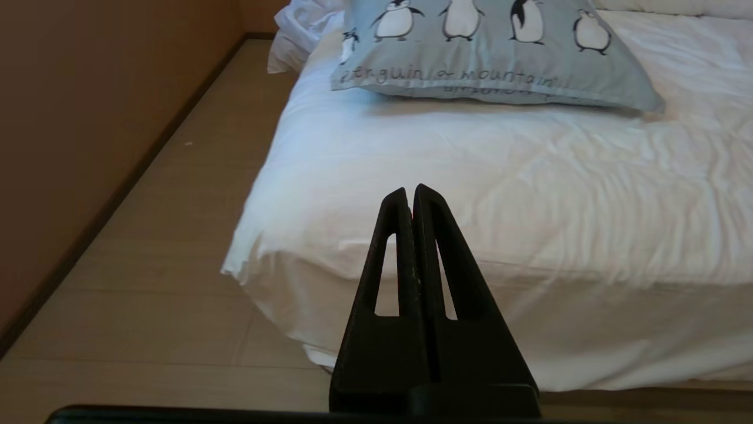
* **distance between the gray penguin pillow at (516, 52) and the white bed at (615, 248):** 0.363 m
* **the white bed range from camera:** 0.487 m
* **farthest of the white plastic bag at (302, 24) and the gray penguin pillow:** The white plastic bag
